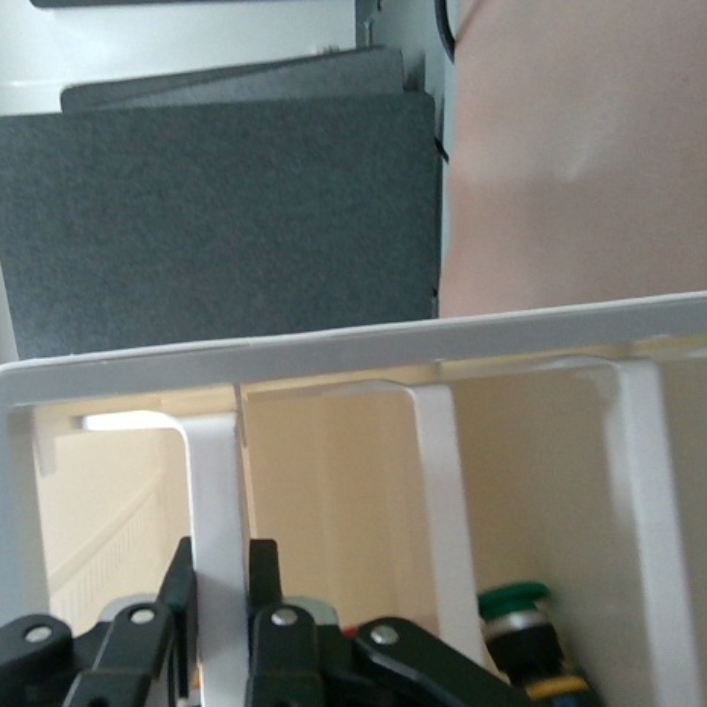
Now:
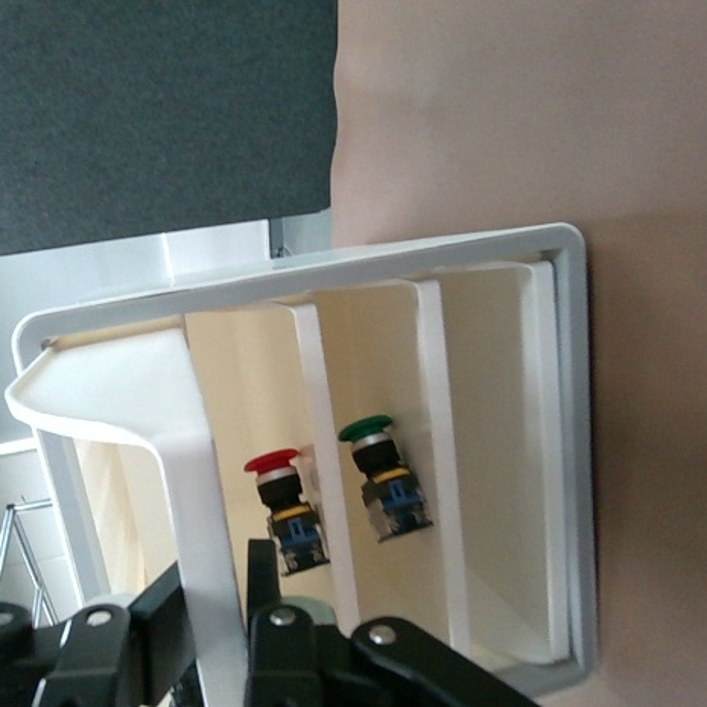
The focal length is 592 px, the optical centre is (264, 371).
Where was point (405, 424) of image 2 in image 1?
[574, 602]
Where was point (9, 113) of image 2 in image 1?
[123, 251]
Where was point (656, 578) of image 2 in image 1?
out of view
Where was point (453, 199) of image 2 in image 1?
[621, 288]
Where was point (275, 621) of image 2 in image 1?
on the gripper
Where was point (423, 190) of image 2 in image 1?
[570, 284]
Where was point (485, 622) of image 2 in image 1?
out of view
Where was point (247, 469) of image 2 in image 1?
hidden
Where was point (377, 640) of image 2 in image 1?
on the gripper
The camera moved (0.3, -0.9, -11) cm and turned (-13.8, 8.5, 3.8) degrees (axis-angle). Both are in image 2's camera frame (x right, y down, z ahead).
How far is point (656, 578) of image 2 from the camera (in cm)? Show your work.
Same point in image 1: out of view, so can't triangulate
Depth by eye ≈ 30.3 cm
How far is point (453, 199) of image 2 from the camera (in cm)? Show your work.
Same point in image 1: (621, 288)
Lens distortion: small
Without the rotation = (621, 288) rotated by (13.8, -8.5, -3.8) degrees = (519, 126)
Disparity in y = 126 - 199 = -73 px
Pixels from centre = 126 - 371 = -245 px
Depth = (focal length · move down - pixels from centre · move ahead) / disparity = (592 · (-0.9) - (-245) · (-11)) / (-73) = (-532.8 - 2695) / (-73) = -3227.8 / (-73) = 44.2 cm
